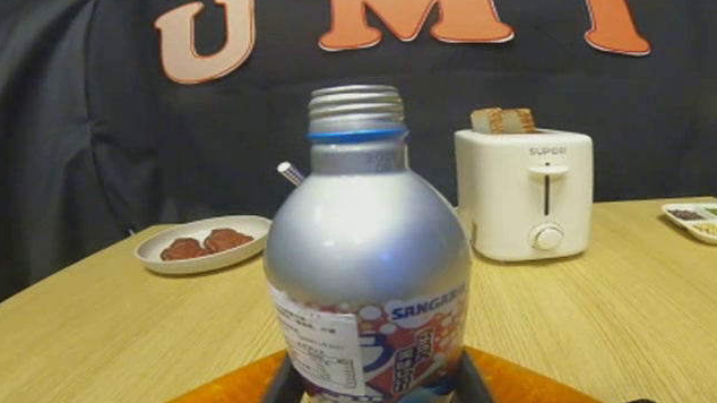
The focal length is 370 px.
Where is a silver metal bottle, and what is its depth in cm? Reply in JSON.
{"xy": [370, 259], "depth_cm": 9.6}
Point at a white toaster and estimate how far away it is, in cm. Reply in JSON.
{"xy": [525, 171], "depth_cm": 36.8}
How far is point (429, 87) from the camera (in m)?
0.688
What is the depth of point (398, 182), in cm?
10.6
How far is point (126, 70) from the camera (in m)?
0.847
